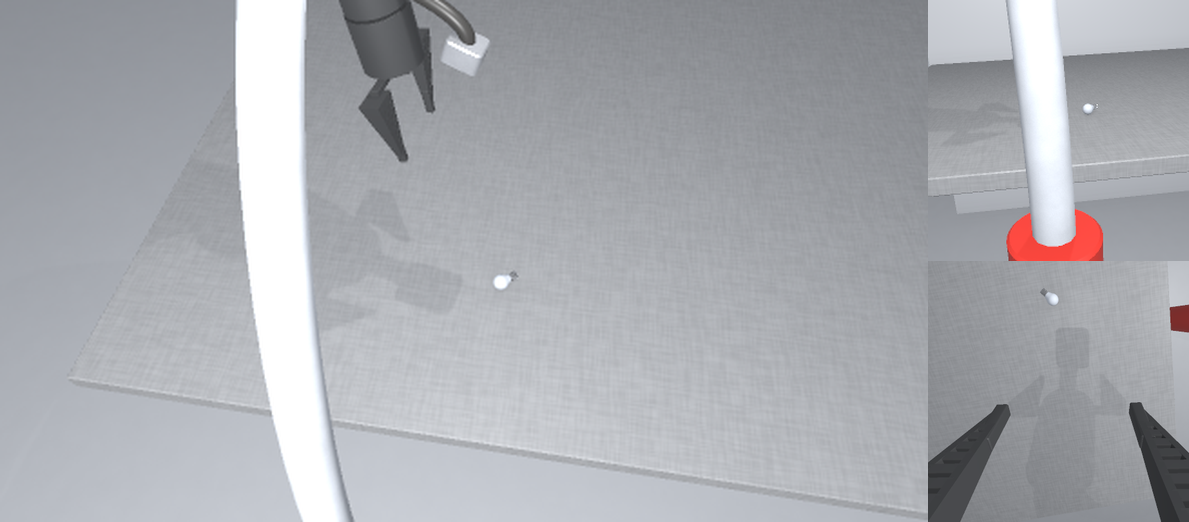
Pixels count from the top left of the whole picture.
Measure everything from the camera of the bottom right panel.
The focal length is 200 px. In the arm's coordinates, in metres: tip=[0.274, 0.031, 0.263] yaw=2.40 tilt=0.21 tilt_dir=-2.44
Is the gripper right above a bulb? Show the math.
Bulb: at (1050, 297)
Where the gripper would land: (1077, 344)
Gap right in the image ~ -0.048 m
Gap up in the image ~ 0.091 m
Image right, in the arm's axes = (cos(yaw), sin(yaw)) = (cos(2.40), sin(2.40)) = (-0.737, 0.675)
Image up, in the arm's axes = (-sin(yaw), cos(yaw)) = (-0.675, -0.737)
Move = gap right * image right + gap up * image up = -0.048 * (-0.737, 0.675) + 0.091 * (-0.675, -0.737) = (-0.026, -0.099) m
New position = tip + move = (0.274, 0.031) + (-0.026, -0.099) = (0.248, -0.068) m
Length of the move = sqrt((-0.026)**2 + (-0.099)**2) = 0.102 m
Lined up (within 0.02 m)? 0.102 >= 0.02, so no
